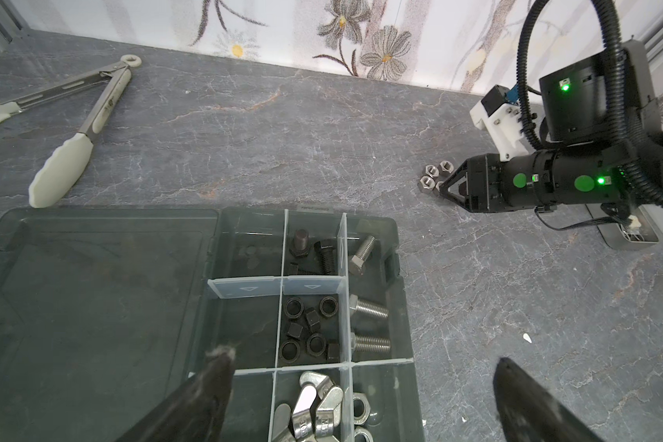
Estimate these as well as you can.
Starting at the camera, which would the arm touch after the shorter straight move, the screw at pixel [370, 308] or the silver nut at pixel [425, 183]? the screw
Suppose the image is rotated 180 degrees. Which of the screw at pixel [370, 308] or the silver nut at pixel [425, 183] would end up nearer the top edge? the screw
After exchanging the positions of the screw at pixel [370, 308] and the silver nut at pixel [425, 183], would the camera see the silver nut at pixel [425, 183] as the nearer of the two? yes
